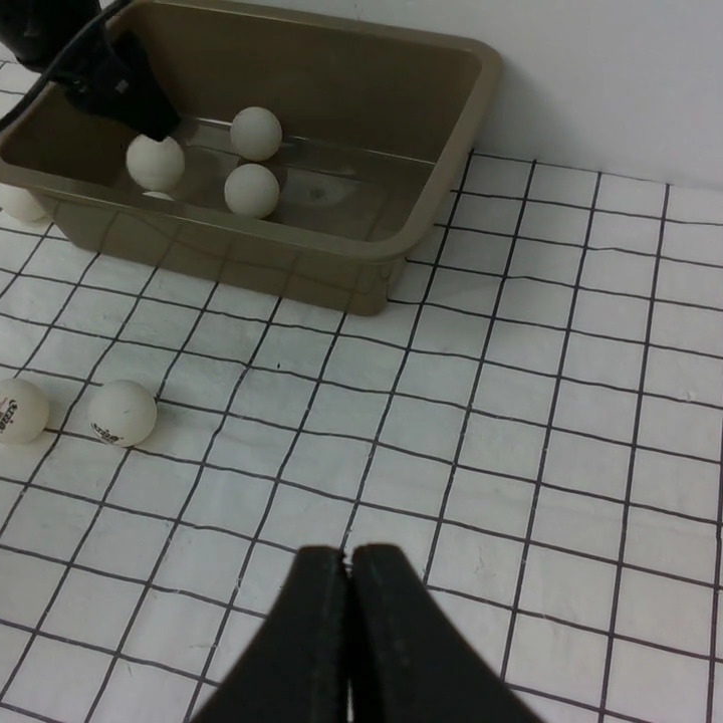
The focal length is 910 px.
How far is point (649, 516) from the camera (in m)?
0.497
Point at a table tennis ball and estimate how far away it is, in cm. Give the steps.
Location: (254, 127)
Opposite edges: (230, 133), (281, 133)
Span in the image = 281 - 230 = 51 px
Actual span ~ 3.9 cm
Distance from the camera = focal length * actual span / span in the image = 910 * 3.9 / 51 = 69.6 cm
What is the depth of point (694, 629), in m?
0.455
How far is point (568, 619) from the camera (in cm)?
46.3
